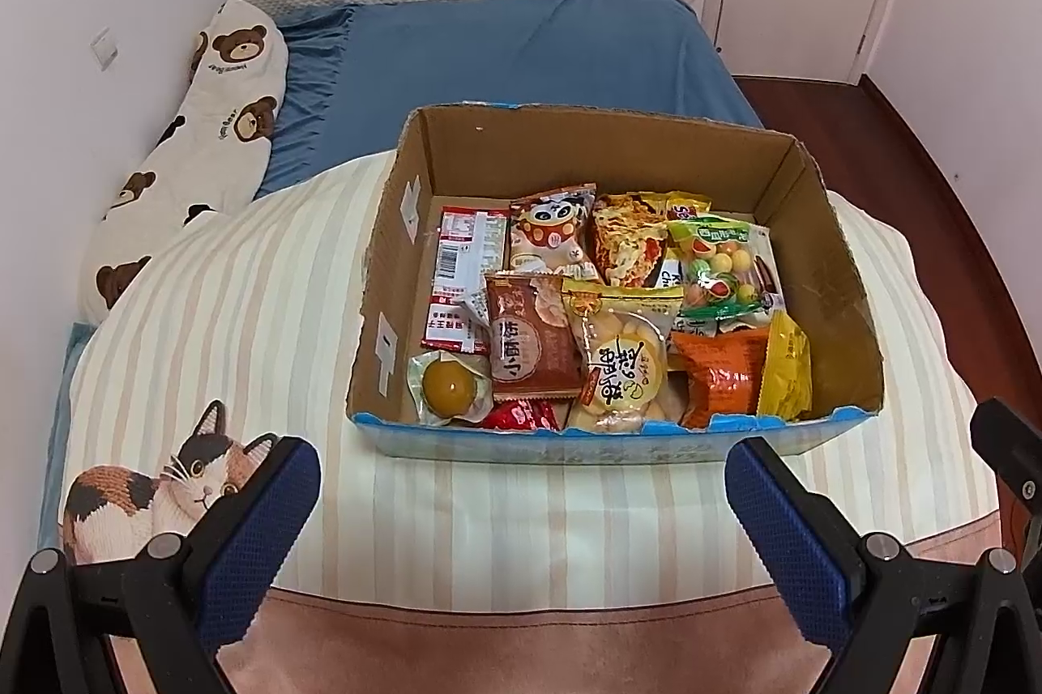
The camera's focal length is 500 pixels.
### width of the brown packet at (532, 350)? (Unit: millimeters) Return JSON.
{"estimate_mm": 57}

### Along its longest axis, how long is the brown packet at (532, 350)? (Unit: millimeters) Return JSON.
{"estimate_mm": 88}

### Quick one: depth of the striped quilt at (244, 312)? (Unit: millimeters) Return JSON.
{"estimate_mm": 396}

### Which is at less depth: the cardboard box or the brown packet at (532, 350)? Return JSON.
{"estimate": "brown packet"}

